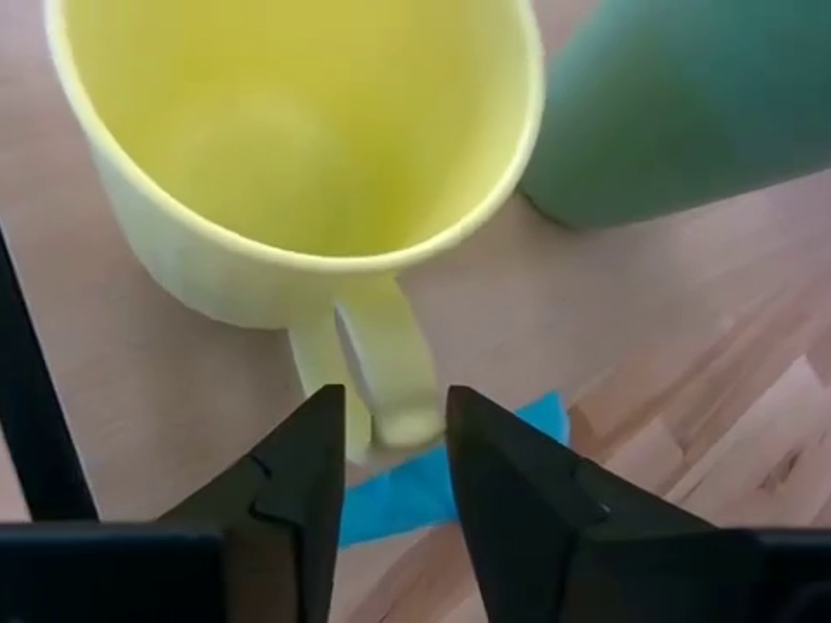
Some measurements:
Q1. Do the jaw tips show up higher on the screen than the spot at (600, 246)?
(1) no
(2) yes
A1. 1

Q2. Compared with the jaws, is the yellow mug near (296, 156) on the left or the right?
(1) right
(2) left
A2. 2

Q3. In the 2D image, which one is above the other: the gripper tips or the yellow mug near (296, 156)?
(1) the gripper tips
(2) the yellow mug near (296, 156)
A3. 2

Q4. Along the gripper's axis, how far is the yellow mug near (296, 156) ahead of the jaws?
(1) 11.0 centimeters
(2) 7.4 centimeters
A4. 2

